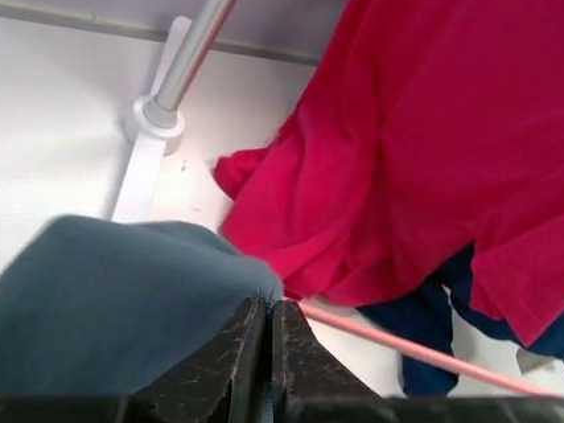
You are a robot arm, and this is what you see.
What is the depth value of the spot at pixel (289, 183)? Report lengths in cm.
Roughly 54.7cm.
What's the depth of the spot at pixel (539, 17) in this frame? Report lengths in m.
Looks like 0.440m.
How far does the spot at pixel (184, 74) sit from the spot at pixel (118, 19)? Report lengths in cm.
Roughly 20.6cm in a straight line.
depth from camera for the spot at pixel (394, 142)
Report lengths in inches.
Estimated at 22.5in.
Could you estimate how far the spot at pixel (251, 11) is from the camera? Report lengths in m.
It's 0.705m away.
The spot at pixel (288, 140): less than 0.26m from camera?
no
